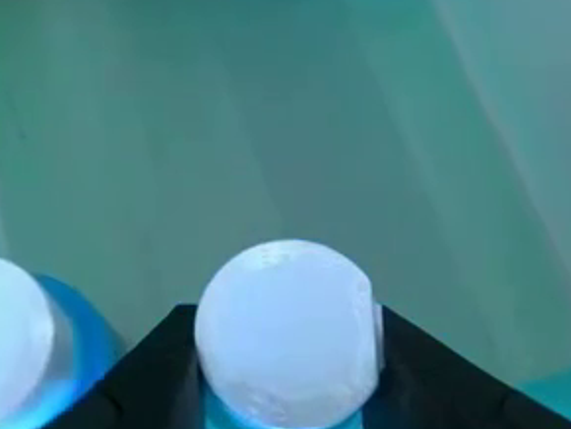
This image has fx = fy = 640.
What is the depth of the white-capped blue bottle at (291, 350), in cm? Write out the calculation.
Actual size ≈ 2.5 cm
Opposite edges: (197, 350), (380, 350)
Size in pixels = 380 - 197 = 183 px
Distance from the camera = focal length * actual size / size in pixels = 640 * 2.5 / 183 = 8.7 cm
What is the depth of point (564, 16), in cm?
23.0
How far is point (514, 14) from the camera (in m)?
0.230
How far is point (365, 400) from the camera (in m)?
0.087
